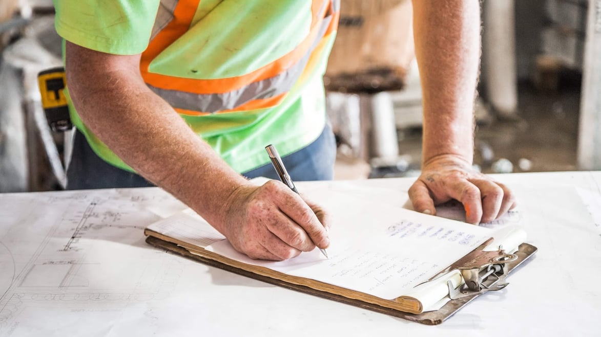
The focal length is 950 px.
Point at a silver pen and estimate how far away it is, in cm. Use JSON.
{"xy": [283, 174], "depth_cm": 100.4}
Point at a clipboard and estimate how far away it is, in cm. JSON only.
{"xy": [422, 318], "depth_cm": 83.6}
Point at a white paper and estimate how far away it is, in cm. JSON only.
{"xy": [360, 245], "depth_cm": 96.5}
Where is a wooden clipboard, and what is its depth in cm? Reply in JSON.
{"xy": [413, 317], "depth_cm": 83.8}
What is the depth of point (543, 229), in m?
1.013
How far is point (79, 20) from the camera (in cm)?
96.6
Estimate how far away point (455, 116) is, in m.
1.172
